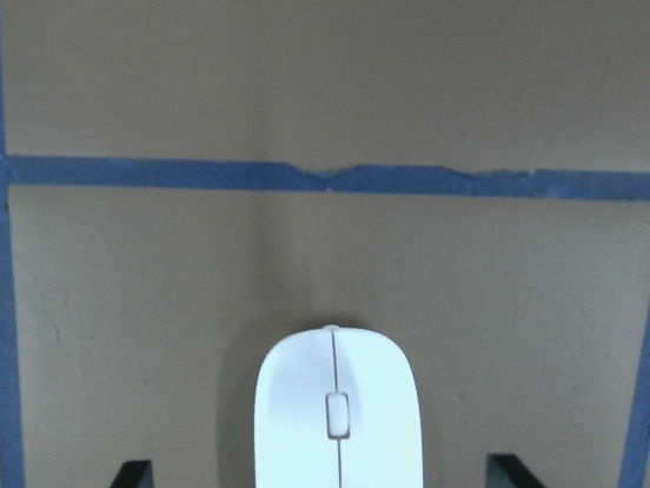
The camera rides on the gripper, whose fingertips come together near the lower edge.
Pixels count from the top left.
| the white mouse sideways distance from gripper (mm) | right 9 |
| the white mouse depth (from camera) (mm) | 184 |
| required vertical gripper shift to the white mouse, wrist frame (mm) | up 9 |
